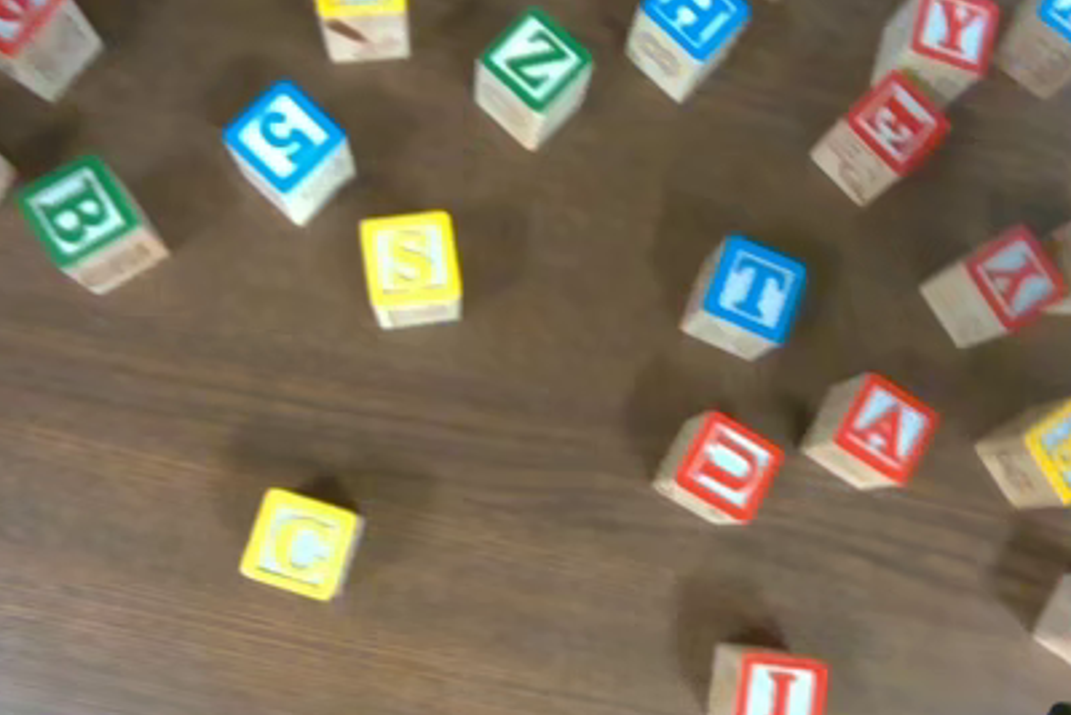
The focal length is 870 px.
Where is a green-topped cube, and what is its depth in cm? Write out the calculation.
Location: (534, 65)
Opposite edges: (495, 116), (572, 38)
Span in the image = √((572 - 495)² + (116 - 38)²) = 110 px
Real span ≈ 3.9 cm
Distance from the camera = focal length · real span / span in the image = 870 · 3.9 / 110 = 30.8 cm
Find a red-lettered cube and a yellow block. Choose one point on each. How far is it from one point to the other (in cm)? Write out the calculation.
Red-lettered cube: at (724, 461), depth ≈ 29.9 cm
Yellow block: at (309, 531), depth ≈ 28.3 cm
Offset across the image ≈ 14.0 cm
Depth offset = 29.9 - 28.3 = 1.6 cm
Distance = √(offset across the image² + depth offset²) = √(14.0² + 1.6²) = 14.1 cm
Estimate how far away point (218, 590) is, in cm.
30.7
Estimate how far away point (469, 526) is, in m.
0.32
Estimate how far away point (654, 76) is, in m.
0.34
